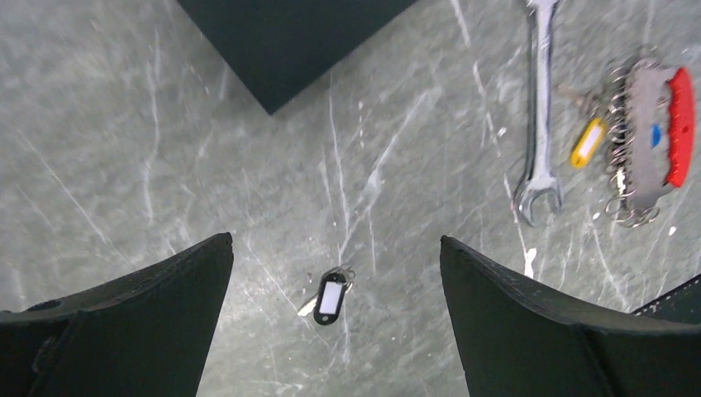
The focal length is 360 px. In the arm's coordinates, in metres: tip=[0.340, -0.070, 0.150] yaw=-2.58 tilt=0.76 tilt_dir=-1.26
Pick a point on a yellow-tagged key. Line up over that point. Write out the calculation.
Yellow-tagged key: pixel (588, 142)
Going straight down, the gripper lands at: (303, 195)
Gap right in the image ≈ 0.262 m
Gap up in the image ≈ 0.043 m
Image right, in the arm's axes = (cos(yaw), sin(yaw)) = (cos(-2.58), sin(-2.58)) = (-0.846, -0.533)
Image up, in the arm's axes = (-sin(yaw), cos(yaw)) = (0.533, -0.846)
Move = gap right × image right + gap up × image up = 0.262 × (-0.846, -0.533) + 0.043 × (0.533, -0.846) = (-0.199, -0.176) m
Goal = tip + move = (0.340, -0.070) + (-0.199, -0.176) = (0.141, -0.246) m
Distance to move = √((-0.199)² + (-0.176)²) = 0.266 m
Already lined up (within 0.02 m)? 0.266 ≥ 0.02, so no
